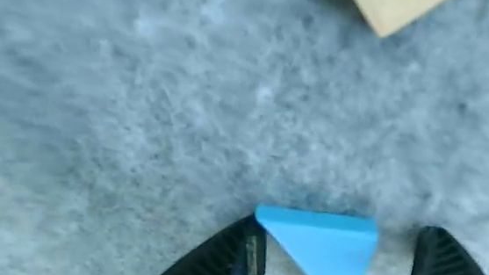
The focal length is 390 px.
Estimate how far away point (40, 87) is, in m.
0.100
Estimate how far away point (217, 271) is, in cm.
9.6
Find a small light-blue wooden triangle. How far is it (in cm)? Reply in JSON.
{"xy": [327, 248], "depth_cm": 11.0}
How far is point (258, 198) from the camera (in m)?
0.111
